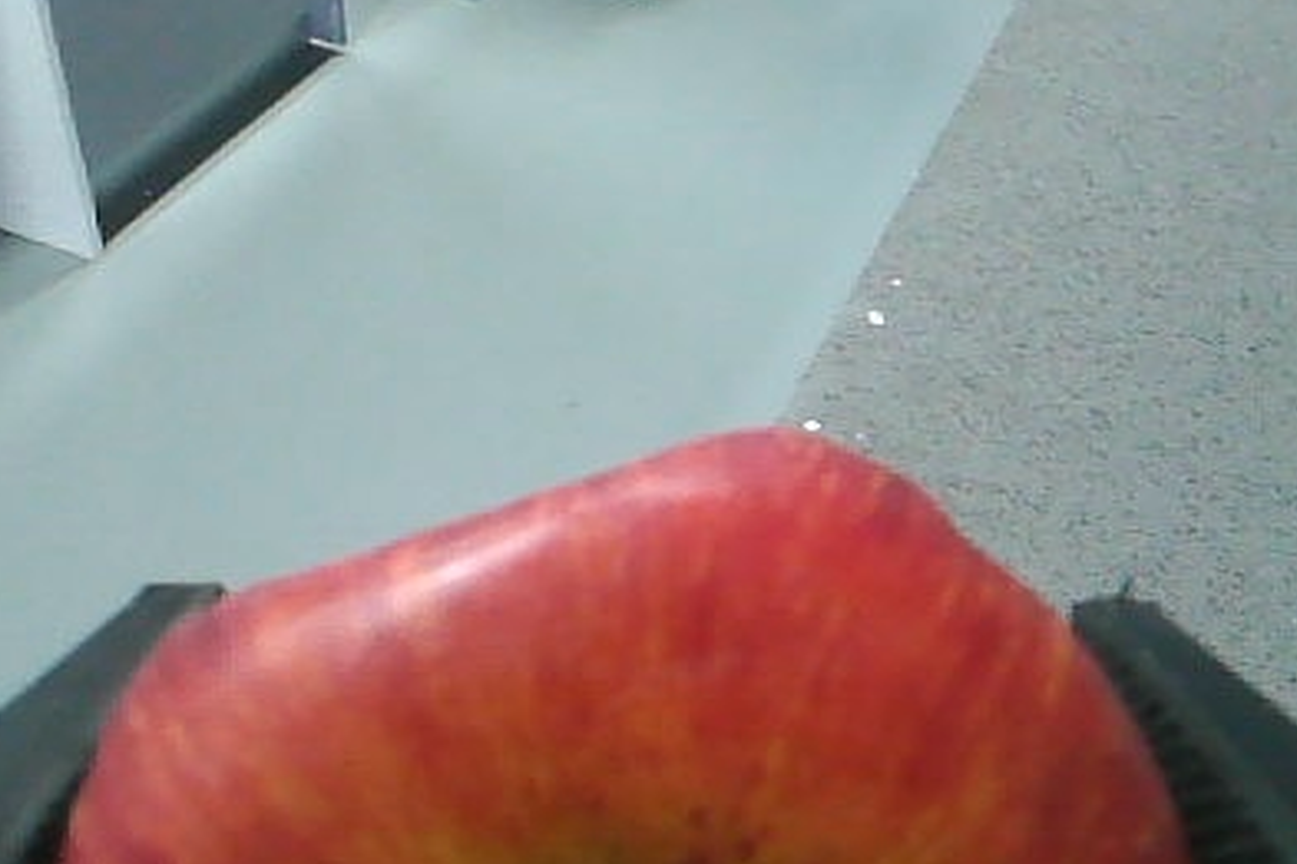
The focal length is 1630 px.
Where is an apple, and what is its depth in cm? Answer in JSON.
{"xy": [673, 799], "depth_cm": 8.6}
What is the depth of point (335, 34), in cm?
256.9
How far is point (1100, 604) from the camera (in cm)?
11.3
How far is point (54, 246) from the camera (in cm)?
217.5
